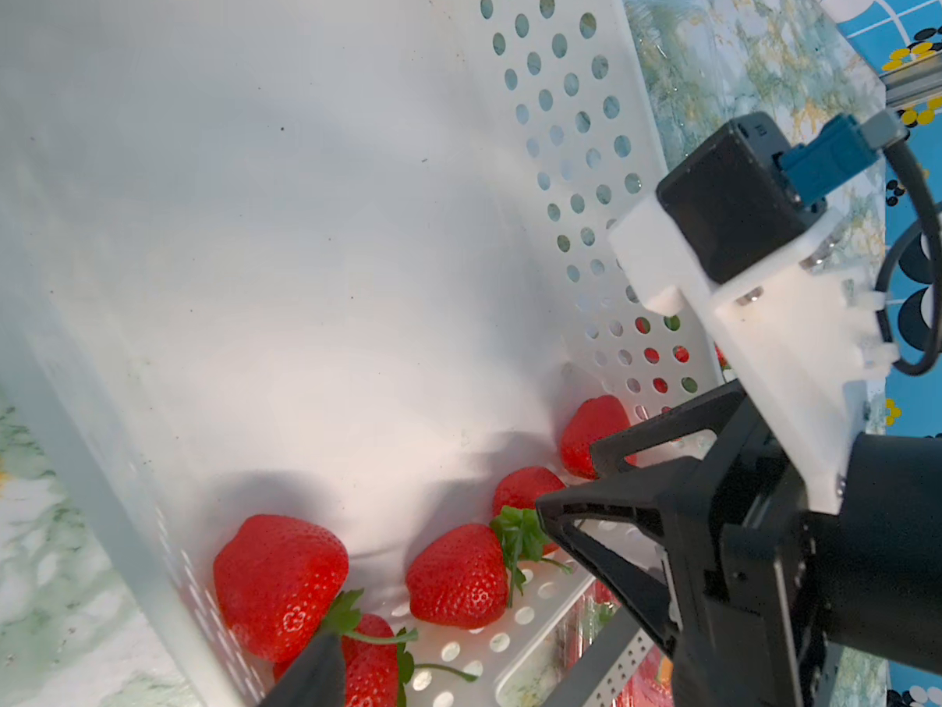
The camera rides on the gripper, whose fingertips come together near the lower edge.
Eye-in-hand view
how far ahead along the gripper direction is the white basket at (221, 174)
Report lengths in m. 0.136 meters
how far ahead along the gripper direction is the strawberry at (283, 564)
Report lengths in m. 0.067 meters
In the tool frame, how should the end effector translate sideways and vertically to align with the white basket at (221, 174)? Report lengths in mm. left by 100 millimeters, then up by 60 millimeters
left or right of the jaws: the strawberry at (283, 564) left
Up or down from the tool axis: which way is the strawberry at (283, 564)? down
